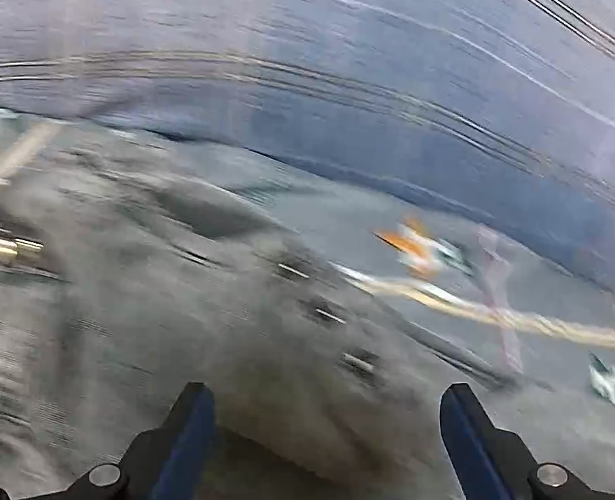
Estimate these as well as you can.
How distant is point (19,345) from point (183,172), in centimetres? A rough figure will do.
It comes to 19 centimetres.

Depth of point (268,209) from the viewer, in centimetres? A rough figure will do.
It's 36 centimetres away.

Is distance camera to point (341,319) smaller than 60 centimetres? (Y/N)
Y

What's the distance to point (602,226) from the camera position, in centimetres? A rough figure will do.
It's 43 centimetres away.

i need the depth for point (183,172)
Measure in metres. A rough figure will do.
Maybe 0.35 metres.

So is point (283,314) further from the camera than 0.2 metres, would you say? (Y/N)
Y

